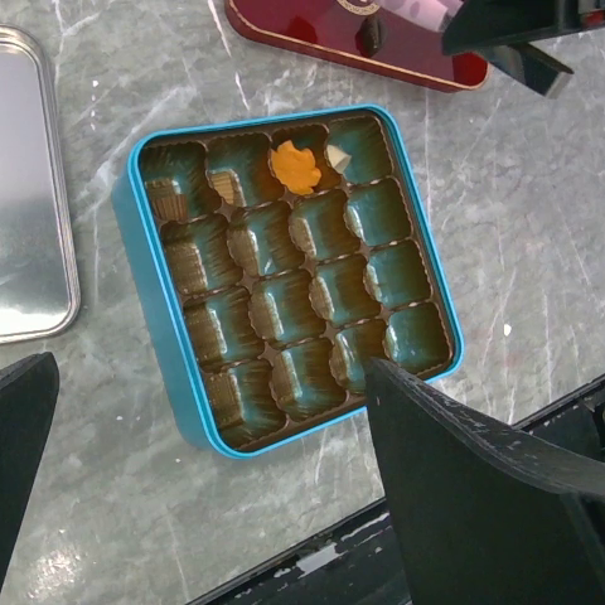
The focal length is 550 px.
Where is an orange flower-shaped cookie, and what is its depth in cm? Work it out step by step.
Position in the image: (296, 170)
Edges: (283, 142), (308, 193)
Apparent size = √((308 − 283)² + (193 − 142)²) = 57 px
Actual size ≈ 3.6 cm
Depth = focal length × actual size / apparent size = 550 × 3.6 / 57 = 34.7 cm
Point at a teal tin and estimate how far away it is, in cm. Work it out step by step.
Position in the image: (285, 251)
Edges: (241, 121), (332, 422)
Apparent size = √((332 − 241)² + (422 − 121)²) = 314 px
Actual size ≈ 18.4 cm
Depth = focal length × actual size / apparent size = 550 × 18.4 / 314 = 32.2 cm
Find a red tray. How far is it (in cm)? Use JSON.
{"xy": [304, 25], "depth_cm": 40.8}
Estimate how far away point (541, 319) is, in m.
0.466
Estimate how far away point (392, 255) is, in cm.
36.3
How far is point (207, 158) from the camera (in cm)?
32.6
